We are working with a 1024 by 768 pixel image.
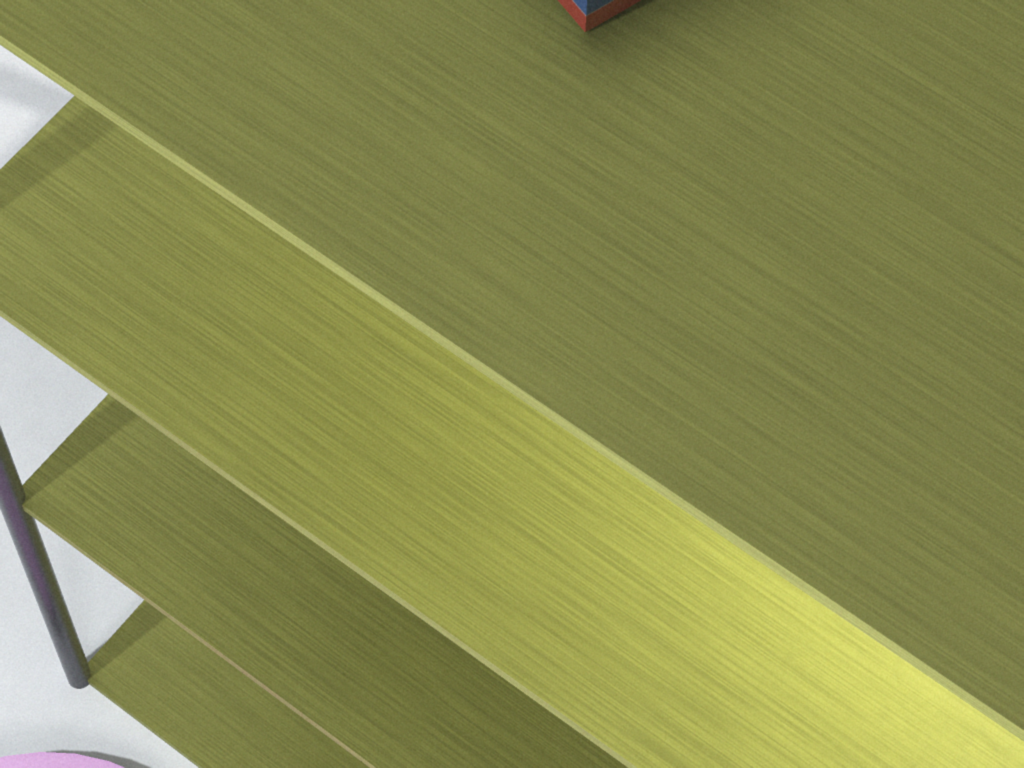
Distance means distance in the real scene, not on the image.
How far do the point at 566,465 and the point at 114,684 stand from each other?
0.453 metres

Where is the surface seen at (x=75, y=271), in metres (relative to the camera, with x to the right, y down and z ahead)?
(-0.149, -0.038, 0.893)

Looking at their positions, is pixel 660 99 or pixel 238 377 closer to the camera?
pixel 660 99

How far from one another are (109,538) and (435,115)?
1.396 ft

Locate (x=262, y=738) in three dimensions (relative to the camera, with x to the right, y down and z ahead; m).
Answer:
(-0.118, 0.168, 1.234)

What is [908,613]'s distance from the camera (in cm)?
62.2

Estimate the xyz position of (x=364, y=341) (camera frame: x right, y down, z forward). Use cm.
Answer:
(-5.0, -1.4, 88.1)

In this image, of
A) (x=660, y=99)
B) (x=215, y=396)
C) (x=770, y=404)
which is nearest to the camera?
(x=770, y=404)

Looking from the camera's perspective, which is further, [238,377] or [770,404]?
[238,377]

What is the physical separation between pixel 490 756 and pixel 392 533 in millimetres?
202

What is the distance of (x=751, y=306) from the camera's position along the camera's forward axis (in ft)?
2.168

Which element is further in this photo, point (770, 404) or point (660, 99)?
point (660, 99)

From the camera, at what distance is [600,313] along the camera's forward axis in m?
0.659

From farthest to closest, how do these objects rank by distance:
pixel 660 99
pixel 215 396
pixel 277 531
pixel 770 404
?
pixel 277 531
pixel 215 396
pixel 660 99
pixel 770 404

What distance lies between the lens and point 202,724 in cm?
123.7

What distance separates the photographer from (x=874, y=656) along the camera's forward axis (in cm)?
83.0

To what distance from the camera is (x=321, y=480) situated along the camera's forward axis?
33.75 inches

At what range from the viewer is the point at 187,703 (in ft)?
4.075

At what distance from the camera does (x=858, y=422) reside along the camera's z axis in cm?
64.6

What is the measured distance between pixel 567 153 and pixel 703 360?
70 millimetres

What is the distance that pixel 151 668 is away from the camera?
1250 millimetres

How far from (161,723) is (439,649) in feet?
0.801

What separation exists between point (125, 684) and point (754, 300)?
2.150 feet
